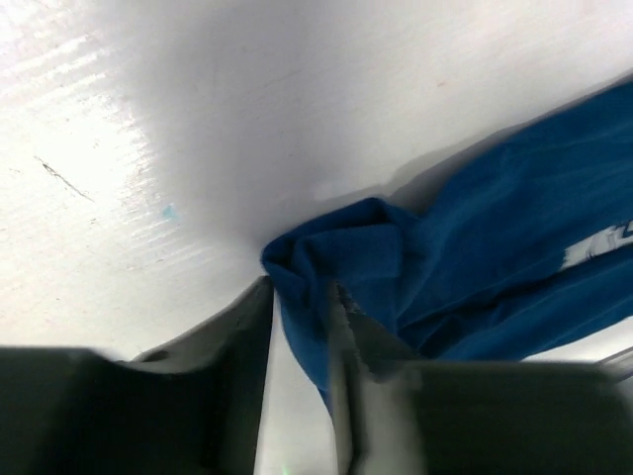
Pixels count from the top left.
From where this photo was taken, how far away is the spot at (612, 94) in metres? A rough figure will do. Digits only. 0.15
The spot at (43, 58) is how far from the camera in metres? A rough figure will do. Digits only. 0.10
Quick one: depth of the spot at (496, 47) in metres? A rough figure will do. Digits only. 0.13
